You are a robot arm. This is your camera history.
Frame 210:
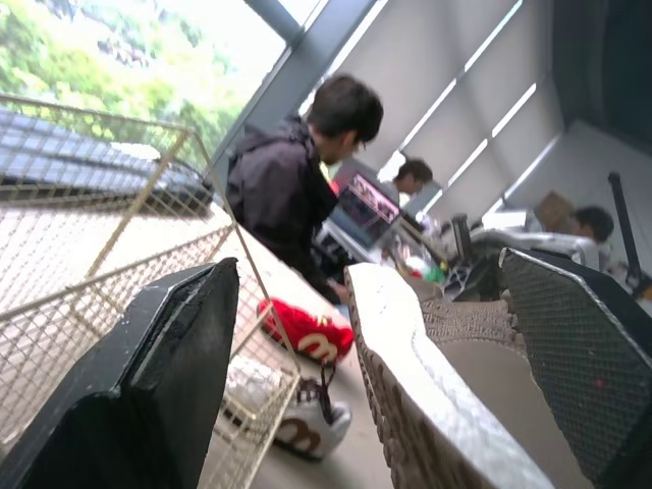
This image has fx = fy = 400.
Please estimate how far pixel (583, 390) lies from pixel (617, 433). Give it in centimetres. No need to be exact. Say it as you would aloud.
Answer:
One centimetre.
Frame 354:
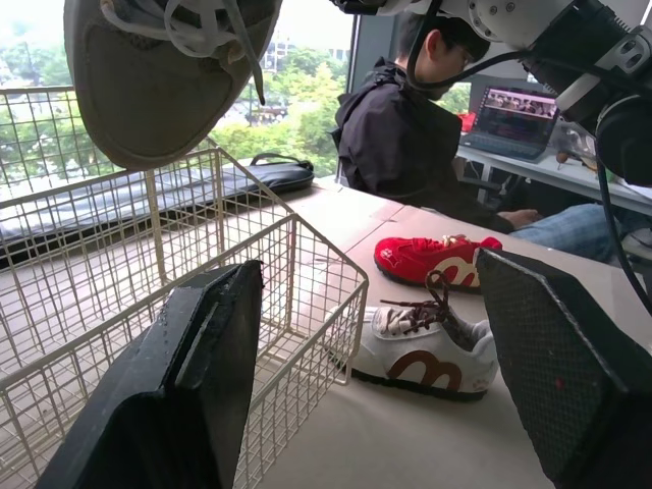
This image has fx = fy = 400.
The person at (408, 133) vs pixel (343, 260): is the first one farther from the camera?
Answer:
Yes.
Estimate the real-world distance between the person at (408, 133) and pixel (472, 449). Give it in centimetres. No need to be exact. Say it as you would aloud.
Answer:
Seventy-six centimetres.
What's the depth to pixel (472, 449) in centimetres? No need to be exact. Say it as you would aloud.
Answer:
Thirty-one centimetres.
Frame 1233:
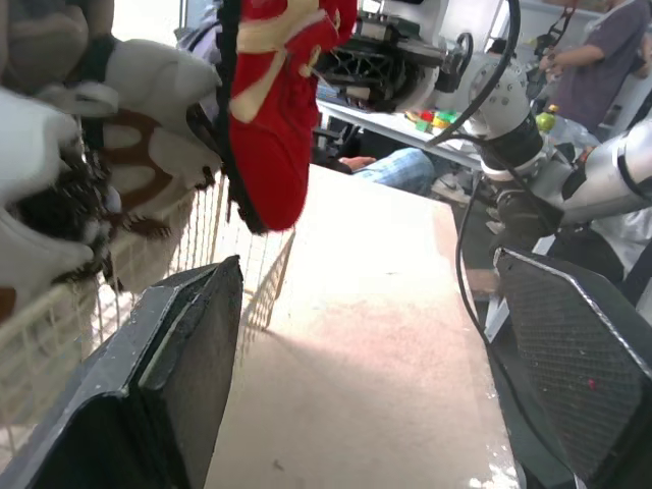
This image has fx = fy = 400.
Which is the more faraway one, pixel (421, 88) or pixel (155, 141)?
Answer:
Pixel (421, 88).
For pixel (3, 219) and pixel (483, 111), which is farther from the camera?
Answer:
Pixel (483, 111).
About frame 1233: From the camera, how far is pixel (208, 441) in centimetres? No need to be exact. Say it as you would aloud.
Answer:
Seven centimetres.
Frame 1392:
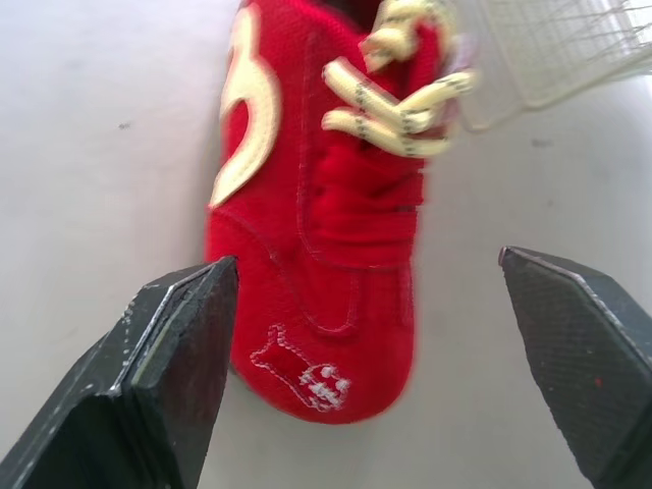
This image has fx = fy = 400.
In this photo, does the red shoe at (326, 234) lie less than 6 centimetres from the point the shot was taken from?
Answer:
No.
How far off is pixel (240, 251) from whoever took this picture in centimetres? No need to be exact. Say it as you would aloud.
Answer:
Thirteen centimetres.
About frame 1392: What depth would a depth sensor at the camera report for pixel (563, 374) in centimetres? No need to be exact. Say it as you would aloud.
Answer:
Seven centimetres.
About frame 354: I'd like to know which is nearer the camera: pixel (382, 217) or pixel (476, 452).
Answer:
Pixel (476, 452).
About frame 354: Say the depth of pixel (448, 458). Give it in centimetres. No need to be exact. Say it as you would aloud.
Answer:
Thirty centimetres.
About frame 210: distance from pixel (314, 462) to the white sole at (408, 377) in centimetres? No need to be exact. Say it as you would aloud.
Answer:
Forty-one centimetres.
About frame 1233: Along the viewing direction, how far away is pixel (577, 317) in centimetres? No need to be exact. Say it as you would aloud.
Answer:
Seven centimetres.
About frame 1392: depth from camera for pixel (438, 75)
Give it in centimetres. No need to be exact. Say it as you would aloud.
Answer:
Twelve centimetres.
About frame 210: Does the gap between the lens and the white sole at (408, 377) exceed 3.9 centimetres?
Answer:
Yes.
